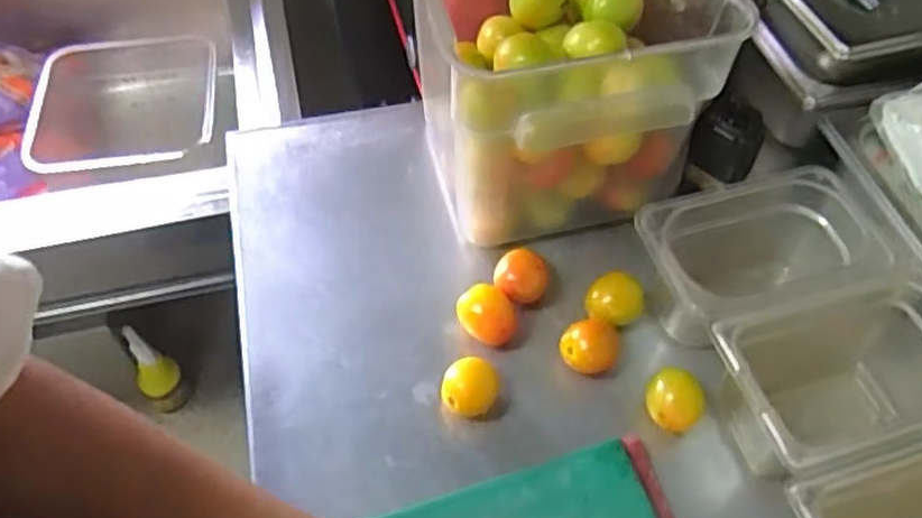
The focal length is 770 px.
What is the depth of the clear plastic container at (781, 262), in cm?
60.6
